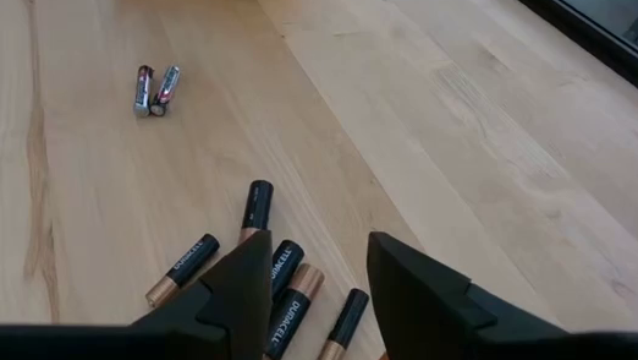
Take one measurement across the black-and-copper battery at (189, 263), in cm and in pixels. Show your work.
Real span ~ 4.3 cm
Edges: (149, 304), (214, 239)
Apparent span = sqrt((214 - 149)**2 + (304 - 239)**2) = 92 px
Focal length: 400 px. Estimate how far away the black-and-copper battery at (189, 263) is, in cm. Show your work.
Depth = focal length * real span / apparent span = 400 * 4.3 / 92 = 18.7 cm
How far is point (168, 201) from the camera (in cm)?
22.1
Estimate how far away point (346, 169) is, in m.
0.25
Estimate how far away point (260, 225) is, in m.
0.21
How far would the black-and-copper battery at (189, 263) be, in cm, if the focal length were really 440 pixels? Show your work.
Depth = focal length * real span / apparent span = 440 * 4.3 / 92 = 20.6 cm
